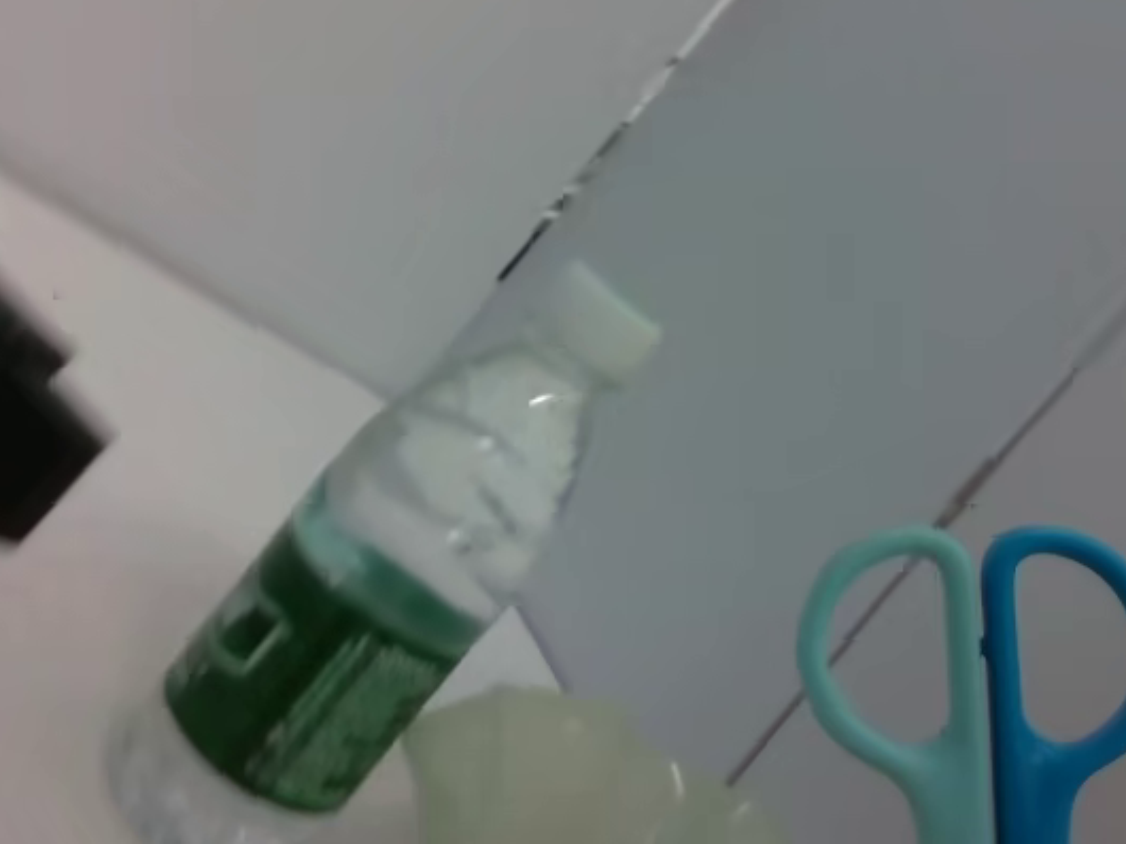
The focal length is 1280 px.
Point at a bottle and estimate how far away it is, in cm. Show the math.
Position in the image: (413, 541)
Edges: (304, 502), (472, 641)
Size in the image = √((472 - 304)² + (641 - 502)²) = 218 px
Real size ≈ 5.6 cm
Distance = focal length · real size / size in the image = 1280 · 5.6 / 218 = 32.9 cm
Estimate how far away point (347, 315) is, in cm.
80.5
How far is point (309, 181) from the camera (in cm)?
75.9
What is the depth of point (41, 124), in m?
0.690
